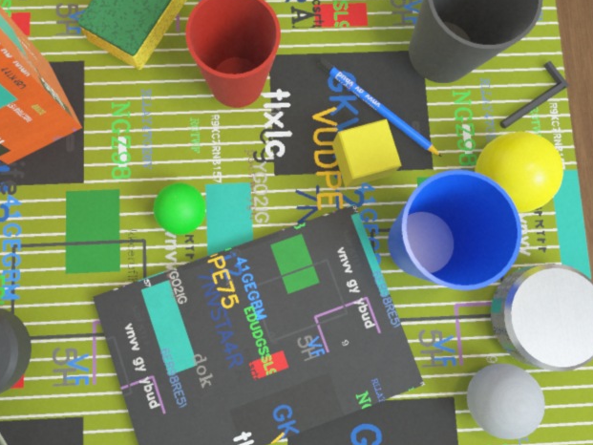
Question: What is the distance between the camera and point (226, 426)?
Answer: 18.2in

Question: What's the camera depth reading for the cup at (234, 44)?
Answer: 19.3in

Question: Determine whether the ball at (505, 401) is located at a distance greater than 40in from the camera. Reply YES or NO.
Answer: NO

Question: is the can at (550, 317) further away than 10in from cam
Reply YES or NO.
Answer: YES

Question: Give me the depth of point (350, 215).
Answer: 19.4in

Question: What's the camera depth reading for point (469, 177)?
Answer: 16.5in

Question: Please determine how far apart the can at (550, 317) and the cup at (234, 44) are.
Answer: 13.5in

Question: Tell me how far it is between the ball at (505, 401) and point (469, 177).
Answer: 6.7in

